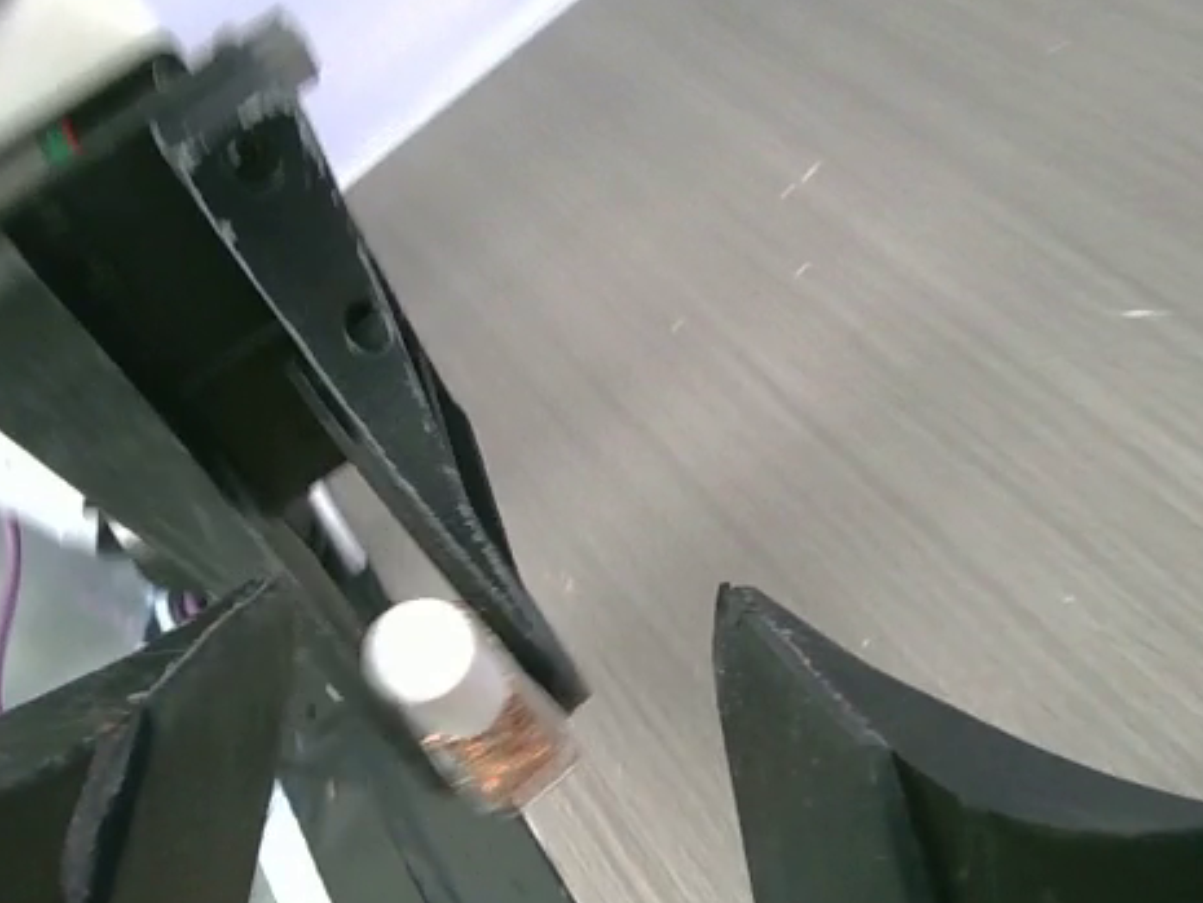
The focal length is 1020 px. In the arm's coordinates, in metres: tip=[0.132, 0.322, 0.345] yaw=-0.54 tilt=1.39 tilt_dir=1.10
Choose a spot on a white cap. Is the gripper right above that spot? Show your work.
White cap: at (428, 661)
Going straight down, the gripper lands at: (502, 612)
Gap right in the image ~ -0.010 m
Gap up in the image ~ -0.007 m
Image right, in the arm's axes = (cos(yaw), sin(yaw)) = (cos(-0.54), sin(-0.54)) = (0.858, -0.514)
Image up, in the arm's axes = (-sin(yaw), cos(yaw)) = (0.514, 0.858)
Move = gap right * image right + gap up * image up = -0.010 * (0.858, -0.514) + (-0.007) * (0.514, 0.858) = (-0.012, -0.001) m
Target = tip + move = (0.132, 0.322) + (-0.012, -0.001) = (0.120, 0.321) m
Distance to move = sqrt((-0.012)**2 + (-0.001)**2) = 0.012 m
Lined up (within 0.02 m)? 0.012 < 0.02, so yes
